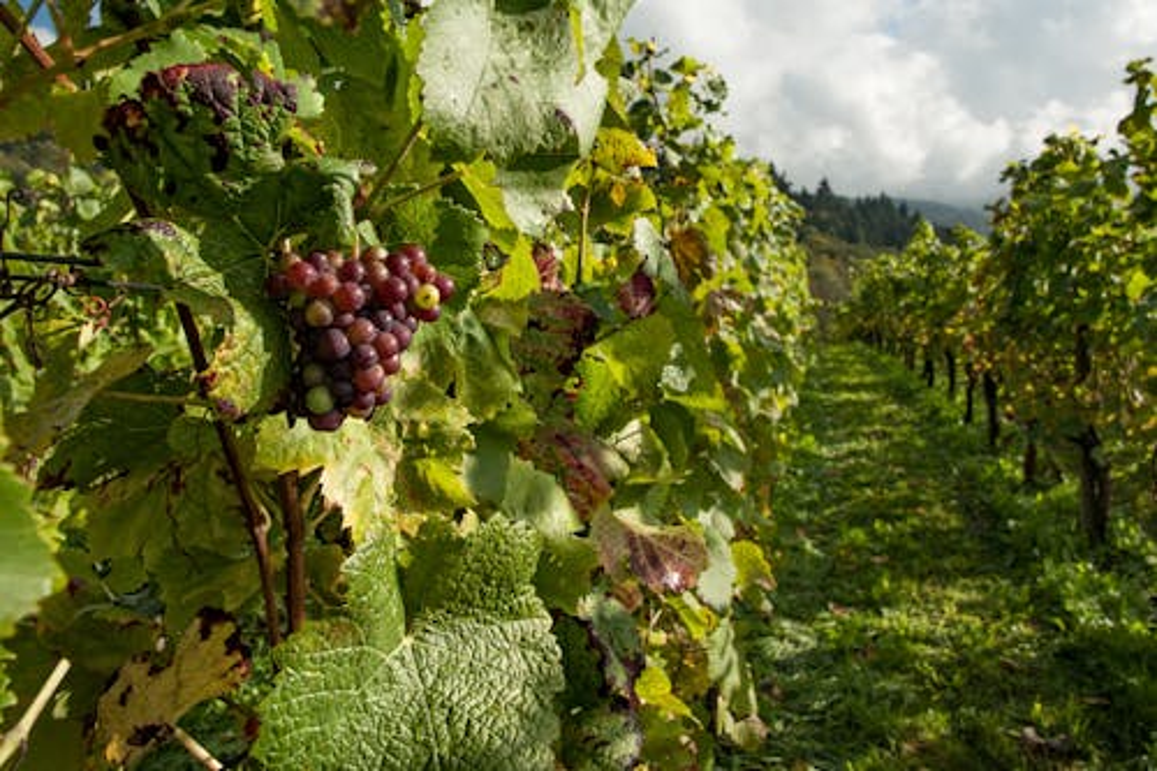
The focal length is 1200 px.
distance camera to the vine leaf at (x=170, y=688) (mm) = 662
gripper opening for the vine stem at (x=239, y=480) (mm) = 8
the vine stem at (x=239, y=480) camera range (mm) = 665
